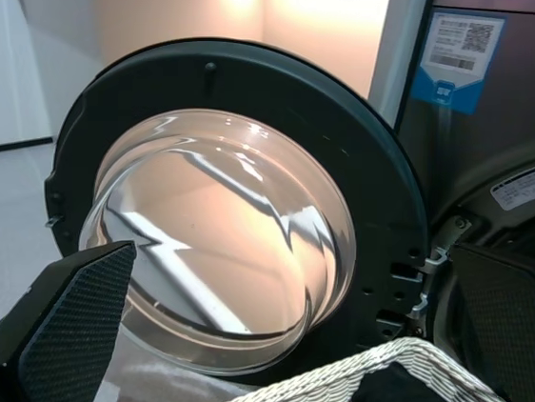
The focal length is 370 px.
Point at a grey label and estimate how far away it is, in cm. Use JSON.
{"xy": [528, 184], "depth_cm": 30.0}
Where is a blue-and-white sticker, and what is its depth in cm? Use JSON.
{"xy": [464, 48], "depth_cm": 29.6}
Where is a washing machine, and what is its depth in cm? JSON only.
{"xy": [482, 176], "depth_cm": 32.4}
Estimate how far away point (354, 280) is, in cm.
37.8
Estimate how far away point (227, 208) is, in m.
0.33
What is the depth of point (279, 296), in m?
0.36
